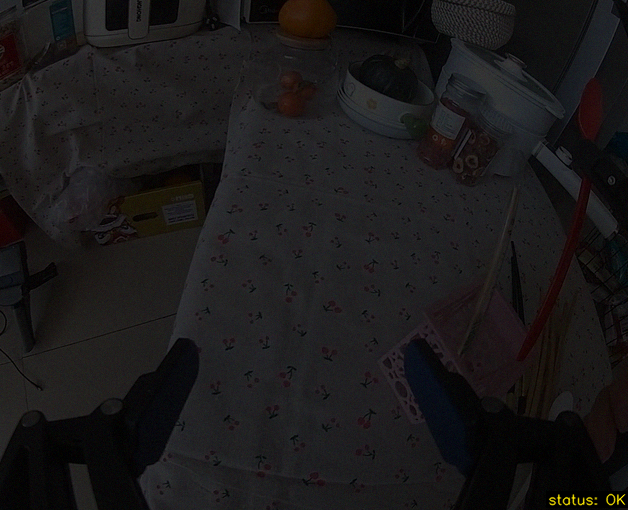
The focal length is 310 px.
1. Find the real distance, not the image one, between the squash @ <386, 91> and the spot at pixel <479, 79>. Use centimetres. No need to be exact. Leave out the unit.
15
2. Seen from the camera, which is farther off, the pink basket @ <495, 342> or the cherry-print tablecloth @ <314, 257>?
cherry-print tablecloth
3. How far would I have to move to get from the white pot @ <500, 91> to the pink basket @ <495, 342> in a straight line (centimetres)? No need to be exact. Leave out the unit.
37
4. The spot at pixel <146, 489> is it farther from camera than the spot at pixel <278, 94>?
no
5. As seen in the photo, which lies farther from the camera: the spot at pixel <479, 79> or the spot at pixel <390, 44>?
spot at pixel <390, 44>
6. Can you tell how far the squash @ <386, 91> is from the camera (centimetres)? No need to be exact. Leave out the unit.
41
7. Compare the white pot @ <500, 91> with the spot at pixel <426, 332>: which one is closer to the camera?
spot at pixel <426, 332>
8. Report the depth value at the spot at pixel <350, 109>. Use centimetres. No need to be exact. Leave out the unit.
44
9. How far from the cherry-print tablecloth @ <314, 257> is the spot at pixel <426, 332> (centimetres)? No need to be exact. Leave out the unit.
15
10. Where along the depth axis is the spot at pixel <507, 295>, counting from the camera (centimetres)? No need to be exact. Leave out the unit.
33
